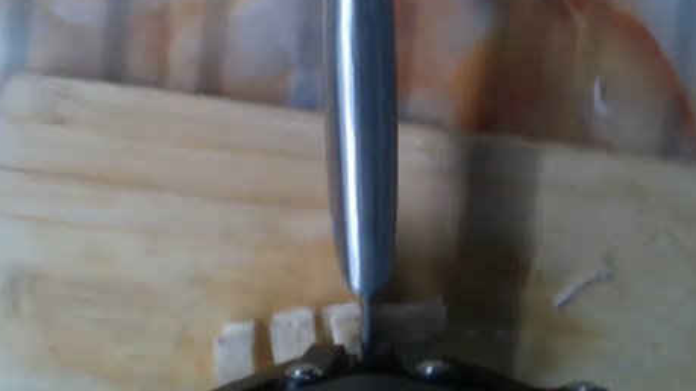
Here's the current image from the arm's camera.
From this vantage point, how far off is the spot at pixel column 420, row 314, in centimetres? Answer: 28.3 centimetres or so.
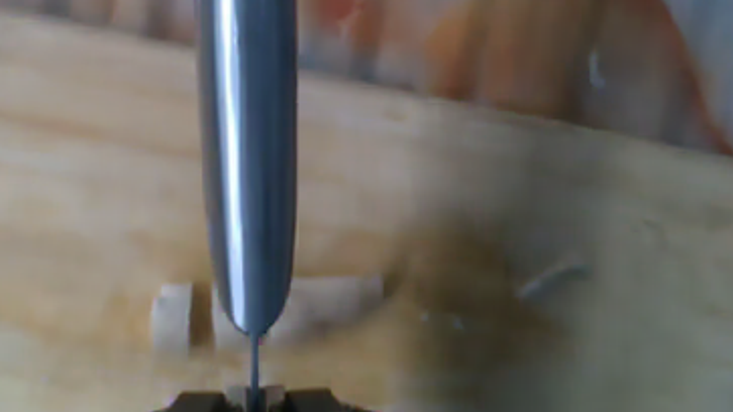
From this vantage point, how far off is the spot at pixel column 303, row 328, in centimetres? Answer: 34.9 centimetres or so.
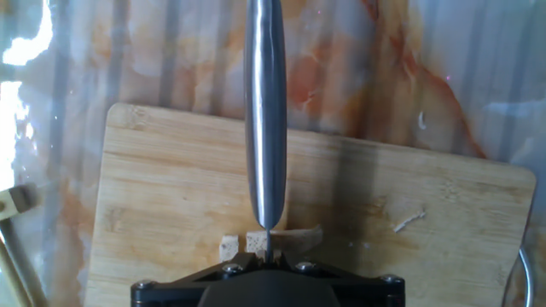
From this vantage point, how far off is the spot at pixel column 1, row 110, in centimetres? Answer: 29.8 centimetres or so.
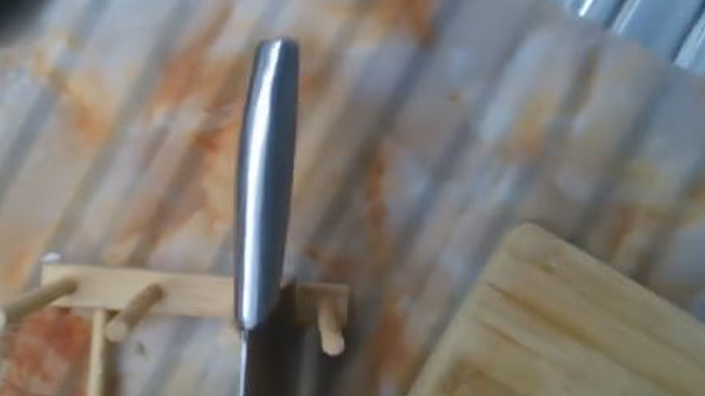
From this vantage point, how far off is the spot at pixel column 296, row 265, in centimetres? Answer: 40.0 centimetres or so.
